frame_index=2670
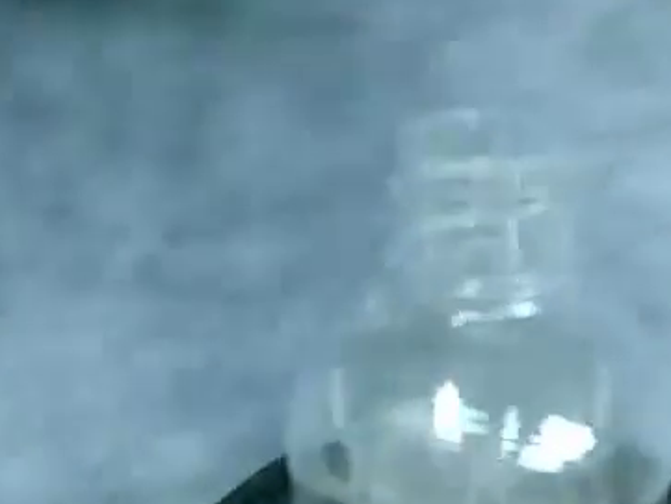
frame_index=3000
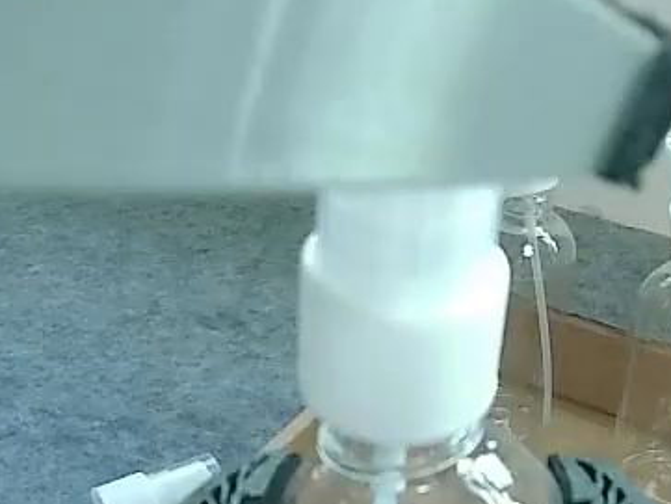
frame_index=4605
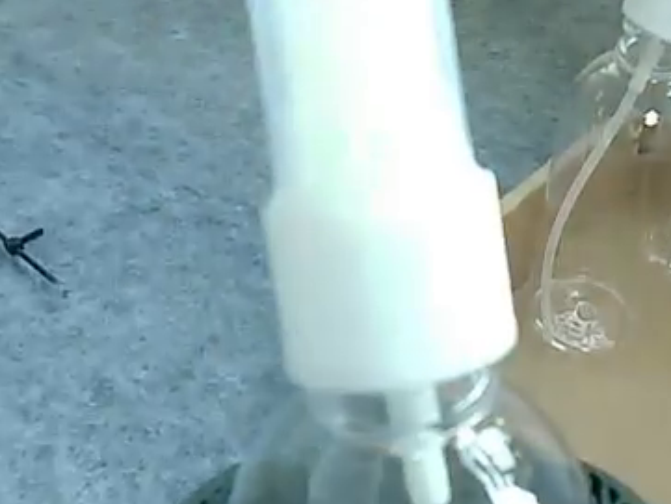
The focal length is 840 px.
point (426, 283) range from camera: 7.8 centimeters.
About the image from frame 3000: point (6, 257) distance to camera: 47.2 centimeters.
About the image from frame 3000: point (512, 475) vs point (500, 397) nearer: Point (512, 475).
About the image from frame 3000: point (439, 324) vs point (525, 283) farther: Point (525, 283).
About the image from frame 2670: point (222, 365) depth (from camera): 11.7 centimeters.
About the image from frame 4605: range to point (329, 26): 7.7 centimeters.
